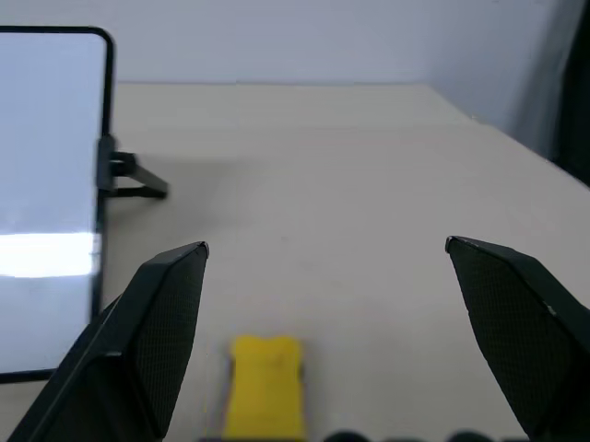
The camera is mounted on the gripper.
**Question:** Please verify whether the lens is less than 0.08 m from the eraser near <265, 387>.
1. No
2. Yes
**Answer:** 1

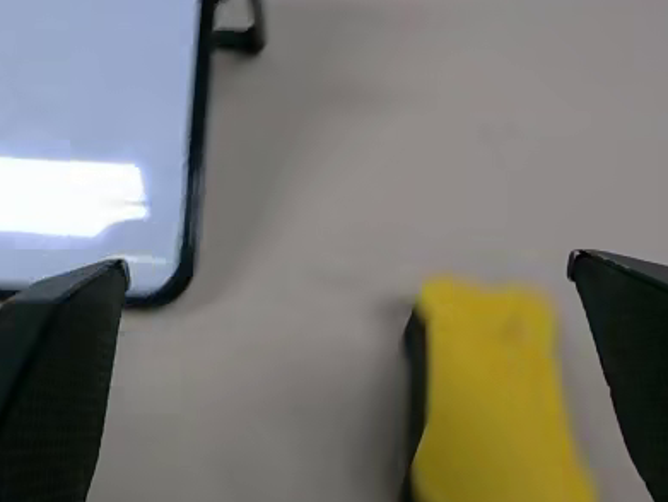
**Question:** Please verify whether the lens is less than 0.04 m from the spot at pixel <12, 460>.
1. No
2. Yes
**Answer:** 1

